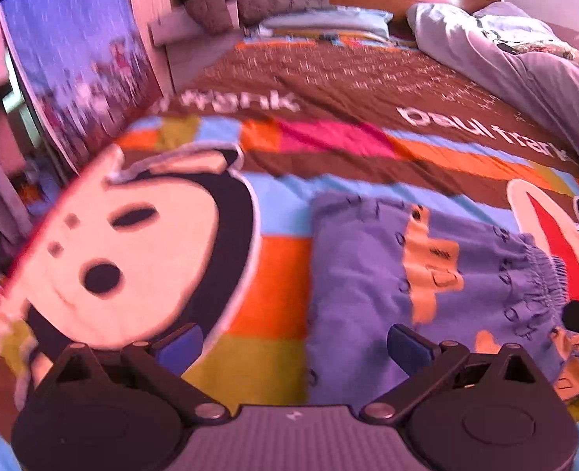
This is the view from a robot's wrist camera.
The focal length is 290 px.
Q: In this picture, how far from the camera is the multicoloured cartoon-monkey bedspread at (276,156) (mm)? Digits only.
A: 325
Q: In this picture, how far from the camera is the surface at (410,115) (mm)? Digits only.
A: 426
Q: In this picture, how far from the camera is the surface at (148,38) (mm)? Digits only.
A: 1007
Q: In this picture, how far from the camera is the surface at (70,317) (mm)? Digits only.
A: 165
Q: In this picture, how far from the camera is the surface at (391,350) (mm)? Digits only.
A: 123
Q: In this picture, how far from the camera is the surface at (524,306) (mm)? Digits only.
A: 143
